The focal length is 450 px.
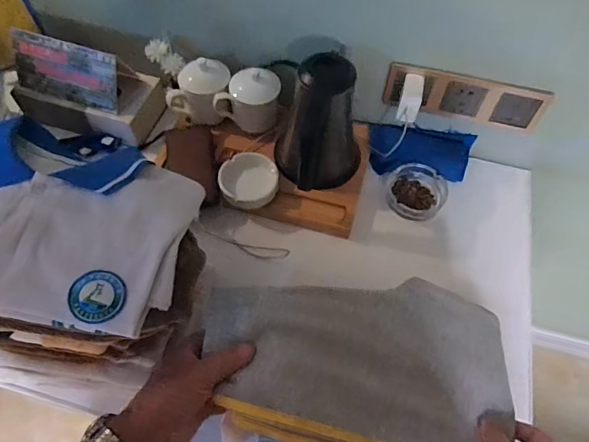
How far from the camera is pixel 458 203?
2.590 ft

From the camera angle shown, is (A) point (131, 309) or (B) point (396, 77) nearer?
(A) point (131, 309)

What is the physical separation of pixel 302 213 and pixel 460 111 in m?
0.322

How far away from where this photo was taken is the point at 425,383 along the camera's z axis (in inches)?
19.23

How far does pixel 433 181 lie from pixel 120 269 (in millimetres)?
562

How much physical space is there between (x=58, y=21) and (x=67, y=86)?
19.7cm

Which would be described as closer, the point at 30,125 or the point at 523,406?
the point at 30,125

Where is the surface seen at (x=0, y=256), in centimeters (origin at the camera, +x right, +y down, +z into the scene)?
(-29.7, 3.6, 45.6)

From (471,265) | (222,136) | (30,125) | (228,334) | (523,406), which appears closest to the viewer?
(228,334)

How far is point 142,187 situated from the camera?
1.686 feet

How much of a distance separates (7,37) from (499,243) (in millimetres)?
976

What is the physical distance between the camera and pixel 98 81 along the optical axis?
784 millimetres

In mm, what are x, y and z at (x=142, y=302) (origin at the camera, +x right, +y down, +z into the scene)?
(-149, 80, 444)

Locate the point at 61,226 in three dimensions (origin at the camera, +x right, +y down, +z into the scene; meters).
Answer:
(-0.249, 0.006, 0.482)

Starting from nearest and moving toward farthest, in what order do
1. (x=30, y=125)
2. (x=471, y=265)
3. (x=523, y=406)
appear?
1. (x=30, y=125)
2. (x=523, y=406)
3. (x=471, y=265)

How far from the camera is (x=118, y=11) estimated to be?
875 mm

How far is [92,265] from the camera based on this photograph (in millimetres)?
460

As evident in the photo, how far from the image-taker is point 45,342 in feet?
1.655

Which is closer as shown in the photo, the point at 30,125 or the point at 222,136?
the point at 30,125

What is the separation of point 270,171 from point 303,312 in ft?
1.080

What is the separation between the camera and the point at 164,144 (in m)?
0.829

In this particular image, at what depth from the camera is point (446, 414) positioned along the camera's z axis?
1.558 feet

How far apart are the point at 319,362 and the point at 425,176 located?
45.4 centimetres
